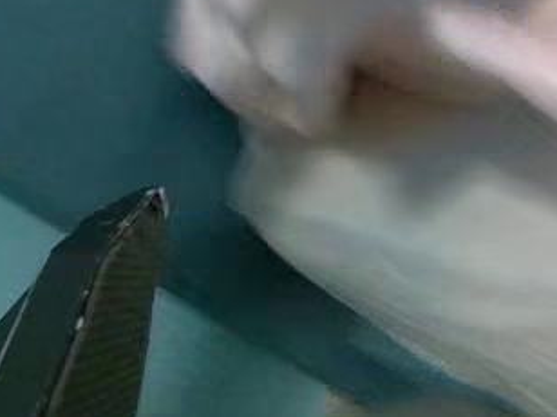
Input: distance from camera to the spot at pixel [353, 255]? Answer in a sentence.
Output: The spot at pixel [353, 255] sits about 40.5 cm away.
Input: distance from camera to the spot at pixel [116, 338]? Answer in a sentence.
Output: The spot at pixel [116, 338] sits about 9.0 cm away.
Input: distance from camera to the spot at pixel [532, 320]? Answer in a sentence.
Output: The spot at pixel [532, 320] sits about 30.1 cm away.
